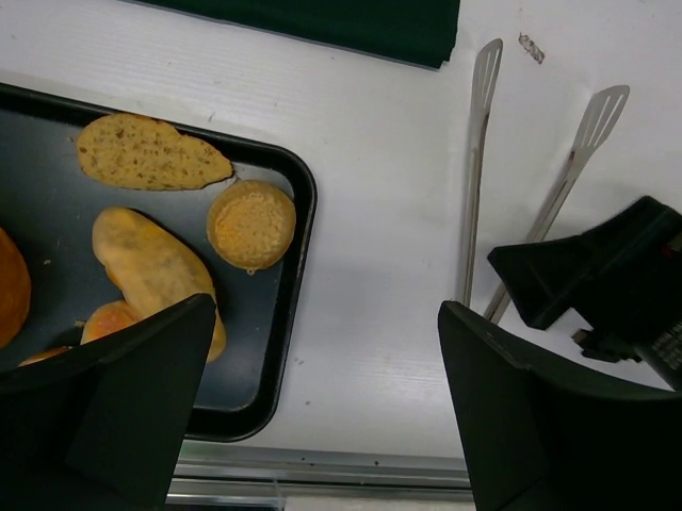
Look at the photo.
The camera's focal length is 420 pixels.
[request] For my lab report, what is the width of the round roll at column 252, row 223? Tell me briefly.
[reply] 62 millimetres, roughly.
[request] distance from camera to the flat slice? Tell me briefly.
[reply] It's 289 millimetres away.
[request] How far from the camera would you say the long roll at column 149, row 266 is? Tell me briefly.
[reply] I'd estimate 289 millimetres.
